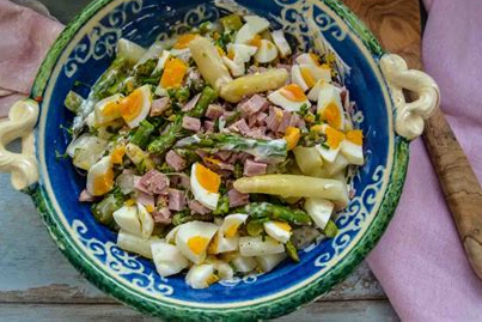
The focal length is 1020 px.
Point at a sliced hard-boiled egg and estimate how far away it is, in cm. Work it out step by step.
Position in the image: (330, 105)
Edges: (324, 83), (336, 128)
Apparent size = √((336 − 324)² + (128 − 83)²) = 47 px
Real size ≈ 3.8 cm
Distance from the camera = focal length × real size / apparent size = 1020 × 3.8 / 47 = 82.5 cm
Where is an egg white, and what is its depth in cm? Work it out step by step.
Position in the image: (202, 192)
Edges: (191, 166), (213, 210)
Apparent size = √((213 − 191)² + (210 − 166)²) = 49 px
Real size ≈ 3.8 cm
Distance from the camera = focal length × real size / apparent size = 1020 × 3.8 / 49 = 79.1 cm
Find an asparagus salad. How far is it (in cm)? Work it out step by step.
Position in the image: (215, 149)
Edges: (72, 158), (361, 139)
Apparent size = √((361 − 72)² + (158 − 139)²) = 290 px
Real size ≈ 23.4 cm
Distance from the camera = focal length × real size / apparent size = 1020 × 23.4 / 290 = 82.3 cm
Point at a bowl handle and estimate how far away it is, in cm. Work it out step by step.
Position in the image: (7, 135)
Edges: (12, 186), (18, 101)
Apparent size = √((18 − 12)² + (186 − 101)²) = 85 px
Real size ≈ 6.6 cm
Distance from the camera = focal length × real size / apparent size = 1020 × 6.6 / 85 = 79.2 cm
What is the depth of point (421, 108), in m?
0.780
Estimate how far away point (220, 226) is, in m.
0.808
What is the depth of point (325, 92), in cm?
83.2
